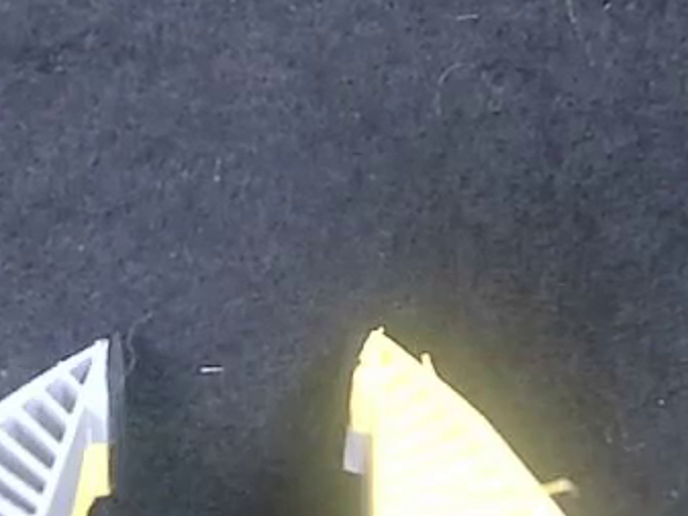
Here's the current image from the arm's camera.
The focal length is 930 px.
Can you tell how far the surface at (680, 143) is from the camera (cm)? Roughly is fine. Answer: ~14 cm
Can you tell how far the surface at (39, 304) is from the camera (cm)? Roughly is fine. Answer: ~12 cm
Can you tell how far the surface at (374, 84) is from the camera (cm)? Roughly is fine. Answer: ~12 cm
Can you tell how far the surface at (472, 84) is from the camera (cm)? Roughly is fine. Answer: ~13 cm
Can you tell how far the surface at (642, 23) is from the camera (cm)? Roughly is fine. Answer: ~13 cm
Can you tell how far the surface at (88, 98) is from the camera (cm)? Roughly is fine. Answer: ~11 cm
